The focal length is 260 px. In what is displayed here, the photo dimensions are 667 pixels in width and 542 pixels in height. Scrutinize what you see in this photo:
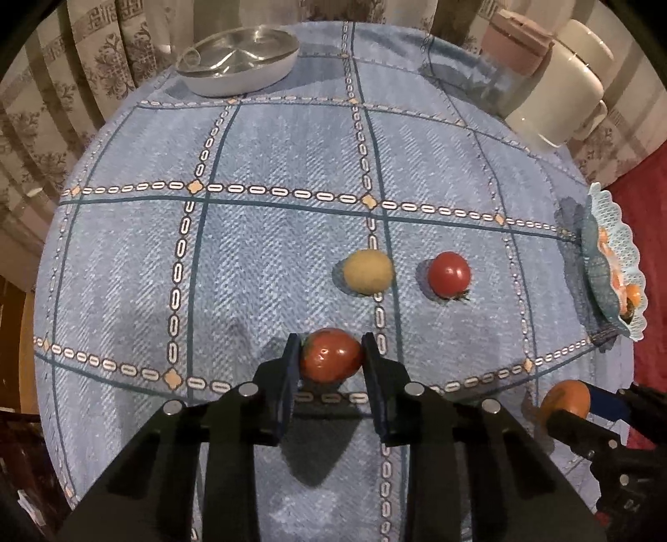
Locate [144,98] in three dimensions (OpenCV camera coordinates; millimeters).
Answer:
(-220, -208, 186)

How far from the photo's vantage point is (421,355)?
0.15 meters

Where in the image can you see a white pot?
(559, 99)

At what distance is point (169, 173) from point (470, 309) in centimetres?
24.7

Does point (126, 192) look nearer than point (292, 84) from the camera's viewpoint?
Yes

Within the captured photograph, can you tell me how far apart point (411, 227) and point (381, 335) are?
0.266 feet

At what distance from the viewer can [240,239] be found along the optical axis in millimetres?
155

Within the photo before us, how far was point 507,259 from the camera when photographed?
0.593 feet

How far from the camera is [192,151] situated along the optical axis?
171 millimetres

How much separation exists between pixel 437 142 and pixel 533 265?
149 mm

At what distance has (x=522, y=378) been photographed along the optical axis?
147 mm

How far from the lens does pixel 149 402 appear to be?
0.11m

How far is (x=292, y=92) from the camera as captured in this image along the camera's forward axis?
220 mm

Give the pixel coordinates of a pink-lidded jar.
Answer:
(517, 37)

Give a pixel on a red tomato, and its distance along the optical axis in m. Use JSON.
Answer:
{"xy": [329, 360], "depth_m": 0.106}

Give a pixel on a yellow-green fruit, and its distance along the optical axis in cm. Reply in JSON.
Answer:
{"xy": [368, 271], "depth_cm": 14.0}

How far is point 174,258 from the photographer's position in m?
0.14

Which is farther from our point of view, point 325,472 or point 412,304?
point 412,304

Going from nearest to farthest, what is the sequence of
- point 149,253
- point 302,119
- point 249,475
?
1. point 249,475
2. point 149,253
3. point 302,119

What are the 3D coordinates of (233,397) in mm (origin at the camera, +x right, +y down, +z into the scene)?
(-32, 41, 74)

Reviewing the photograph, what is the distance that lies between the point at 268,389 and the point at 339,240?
109mm
